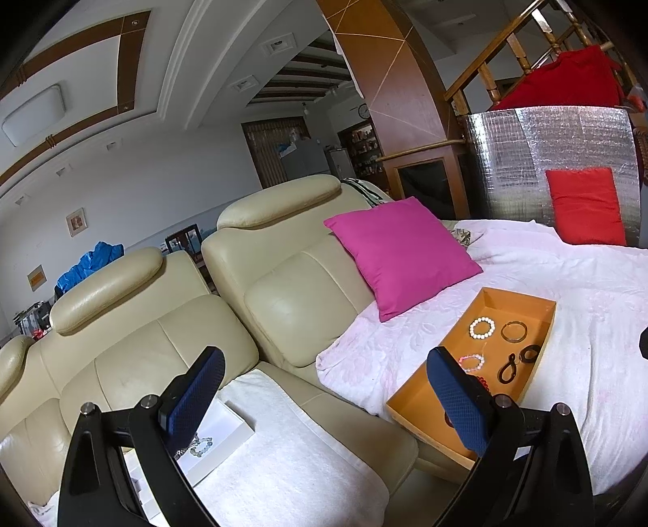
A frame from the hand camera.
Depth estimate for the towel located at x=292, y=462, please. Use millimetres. 335 mm
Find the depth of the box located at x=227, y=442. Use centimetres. 36.3 cm
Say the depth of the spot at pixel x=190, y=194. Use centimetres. 351.8 cm
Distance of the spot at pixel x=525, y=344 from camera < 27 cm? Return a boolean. false
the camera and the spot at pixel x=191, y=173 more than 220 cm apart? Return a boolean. true
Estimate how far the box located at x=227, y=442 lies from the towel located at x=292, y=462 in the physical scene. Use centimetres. 12.8 cm
